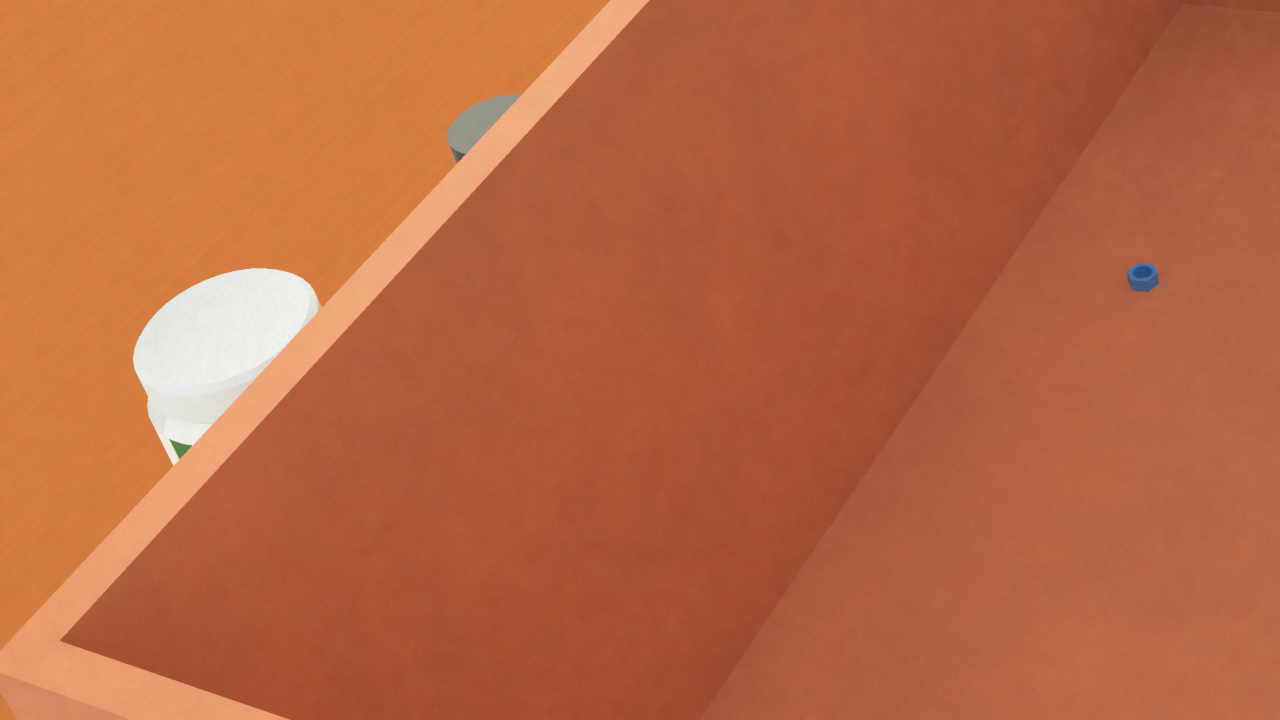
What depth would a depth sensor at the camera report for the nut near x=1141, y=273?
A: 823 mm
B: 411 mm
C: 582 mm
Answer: A
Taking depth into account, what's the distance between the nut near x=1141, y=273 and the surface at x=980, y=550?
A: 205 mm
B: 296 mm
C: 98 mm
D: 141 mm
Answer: D
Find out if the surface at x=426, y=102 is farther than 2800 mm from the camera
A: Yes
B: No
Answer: B
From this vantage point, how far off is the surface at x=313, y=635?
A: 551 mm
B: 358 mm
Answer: A
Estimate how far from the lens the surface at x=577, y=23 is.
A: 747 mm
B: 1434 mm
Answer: B
